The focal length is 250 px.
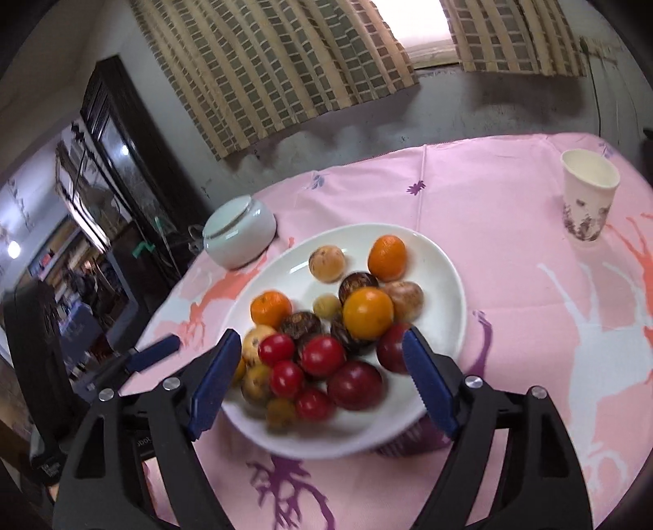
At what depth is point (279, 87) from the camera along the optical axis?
0.72 meters

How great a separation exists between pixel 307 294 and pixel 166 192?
127.2 cm

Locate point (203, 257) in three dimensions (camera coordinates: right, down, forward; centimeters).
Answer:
(-26.6, -2.0, 51.2)

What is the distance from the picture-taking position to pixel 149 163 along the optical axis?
3.345 feet

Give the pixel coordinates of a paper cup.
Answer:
(588, 195)

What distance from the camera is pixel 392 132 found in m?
0.80

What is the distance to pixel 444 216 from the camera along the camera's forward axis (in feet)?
0.90

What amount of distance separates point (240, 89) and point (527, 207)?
1.02 meters

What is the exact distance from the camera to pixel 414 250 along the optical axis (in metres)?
0.24

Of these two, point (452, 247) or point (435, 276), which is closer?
point (435, 276)

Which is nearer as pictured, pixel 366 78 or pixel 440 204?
pixel 440 204

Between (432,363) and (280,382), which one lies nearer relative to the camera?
(432,363)

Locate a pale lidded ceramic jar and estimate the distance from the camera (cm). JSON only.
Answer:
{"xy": [239, 232], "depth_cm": 38.2}

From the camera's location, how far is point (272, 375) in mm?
181

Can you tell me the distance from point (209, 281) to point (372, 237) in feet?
1.04

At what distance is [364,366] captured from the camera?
163 mm

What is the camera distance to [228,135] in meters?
0.95

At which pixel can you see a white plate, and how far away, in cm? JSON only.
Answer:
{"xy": [449, 285], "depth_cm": 19.0}

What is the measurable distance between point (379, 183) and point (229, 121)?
0.77 meters

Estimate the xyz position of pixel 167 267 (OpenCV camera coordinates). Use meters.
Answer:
(-1.117, 0.007, 1.552)
